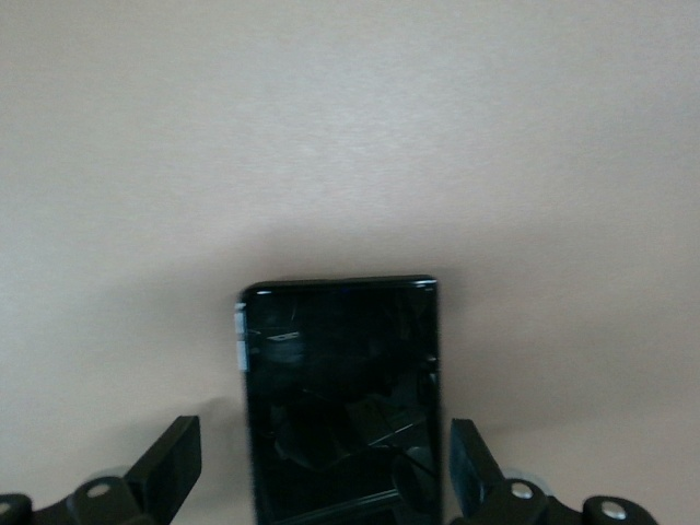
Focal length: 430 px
Operator: In this camera frame, is the longer black phone above or below where the gripper is pointing, i.e. should it move up or down?
Robot: up
Operator: please estimate depth for the longer black phone
Answer in inches. A rough figure will do.
Robot: 6 inches
